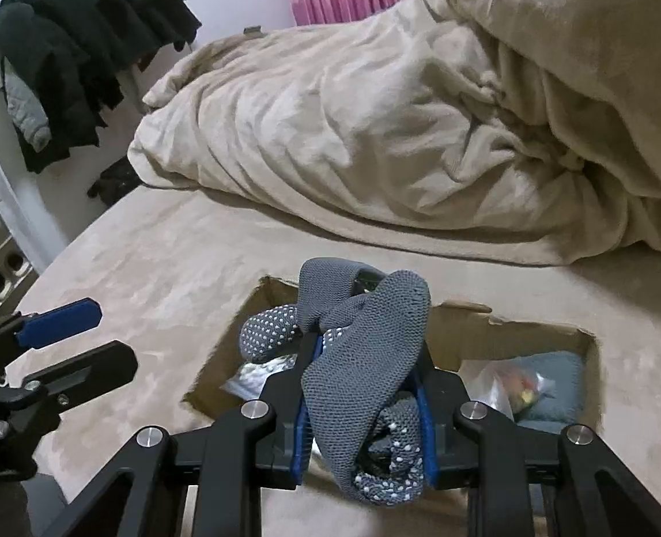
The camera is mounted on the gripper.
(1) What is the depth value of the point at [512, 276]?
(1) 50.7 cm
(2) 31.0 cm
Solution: 2
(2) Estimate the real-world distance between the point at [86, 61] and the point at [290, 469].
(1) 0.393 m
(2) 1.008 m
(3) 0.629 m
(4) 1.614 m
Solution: 4
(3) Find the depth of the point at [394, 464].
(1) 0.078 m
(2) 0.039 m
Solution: 1
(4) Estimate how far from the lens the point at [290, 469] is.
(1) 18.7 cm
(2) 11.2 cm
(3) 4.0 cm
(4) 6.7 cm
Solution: 4
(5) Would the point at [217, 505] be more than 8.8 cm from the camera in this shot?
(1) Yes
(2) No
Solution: 2
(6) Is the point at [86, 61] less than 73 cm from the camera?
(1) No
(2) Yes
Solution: 1
